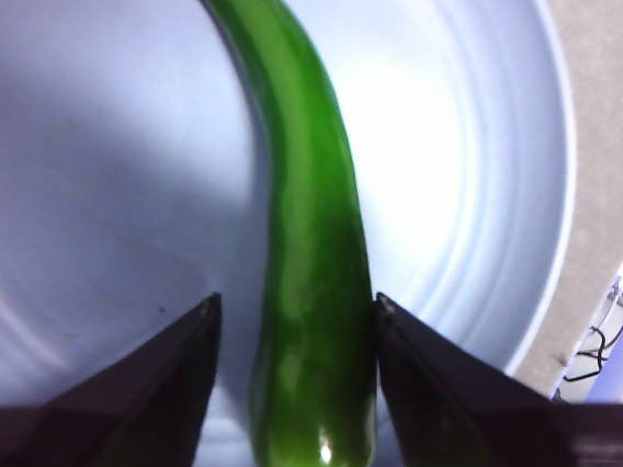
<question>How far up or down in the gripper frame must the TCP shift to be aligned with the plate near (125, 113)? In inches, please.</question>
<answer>Up by 1.4 in.</answer>
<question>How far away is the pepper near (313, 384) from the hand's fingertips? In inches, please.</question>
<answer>0.7 in.</answer>
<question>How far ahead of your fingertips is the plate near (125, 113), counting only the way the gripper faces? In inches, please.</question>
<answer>3.7 in.</answer>
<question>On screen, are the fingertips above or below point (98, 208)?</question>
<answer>Below.</answer>
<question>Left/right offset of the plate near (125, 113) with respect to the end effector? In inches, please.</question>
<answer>Left by 2.8 in.</answer>
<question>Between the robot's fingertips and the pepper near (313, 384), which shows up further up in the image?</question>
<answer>The robot's fingertips.</answer>
